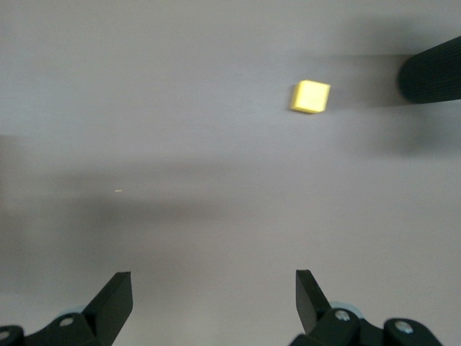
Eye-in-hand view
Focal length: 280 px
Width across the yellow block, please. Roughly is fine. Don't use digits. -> six centimetres
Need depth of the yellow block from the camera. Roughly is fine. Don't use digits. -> fifty-one centimetres
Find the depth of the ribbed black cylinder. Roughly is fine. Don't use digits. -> forty-seven centimetres
